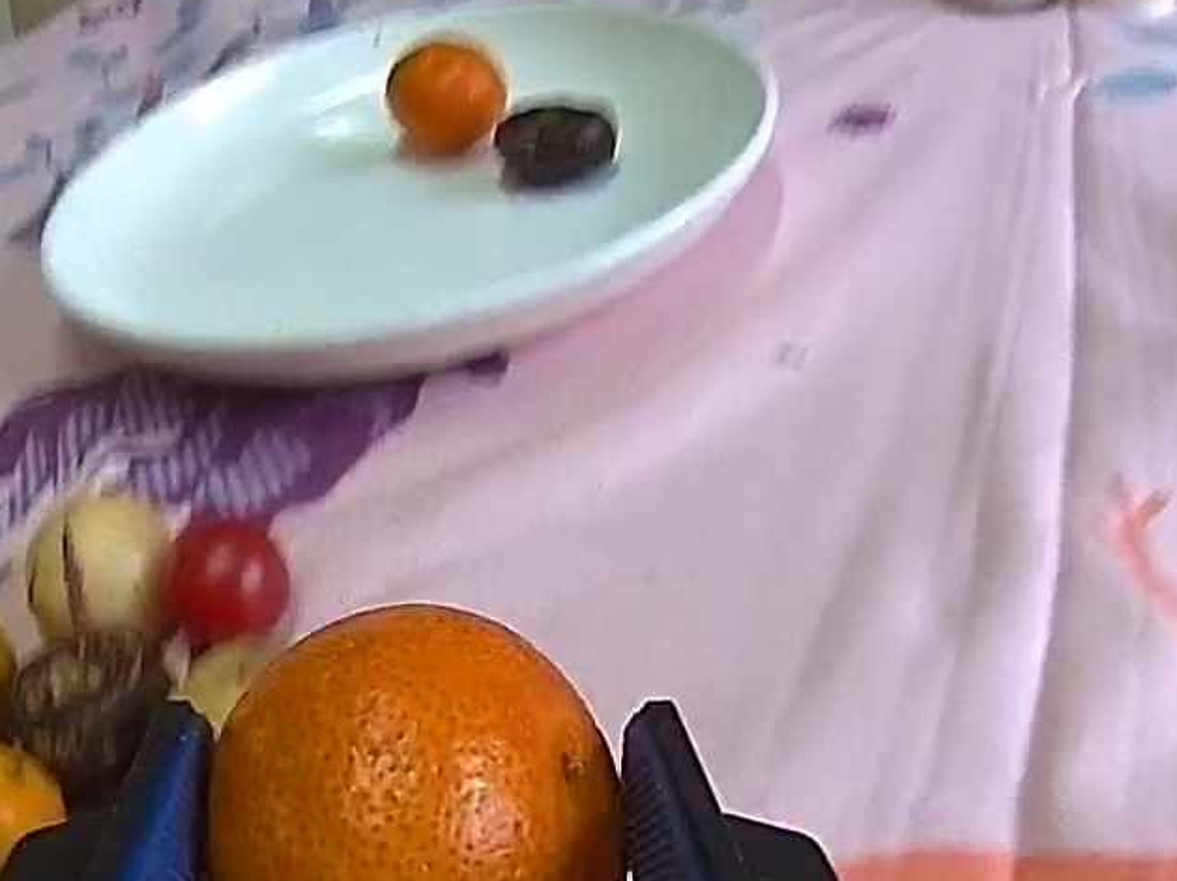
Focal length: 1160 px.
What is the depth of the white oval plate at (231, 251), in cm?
37.1
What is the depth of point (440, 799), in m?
0.105
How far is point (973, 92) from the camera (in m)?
0.392
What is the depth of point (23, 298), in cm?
43.8
